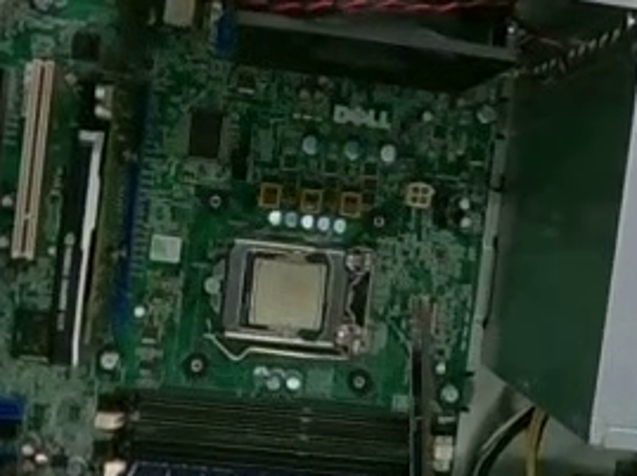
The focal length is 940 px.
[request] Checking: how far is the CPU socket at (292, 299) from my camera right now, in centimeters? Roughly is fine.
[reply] Approximately 43 centimeters
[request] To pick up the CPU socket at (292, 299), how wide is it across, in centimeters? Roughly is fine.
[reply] Approximately 6 centimeters
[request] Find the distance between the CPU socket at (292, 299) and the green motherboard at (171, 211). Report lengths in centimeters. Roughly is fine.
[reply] Approximately 7 centimeters
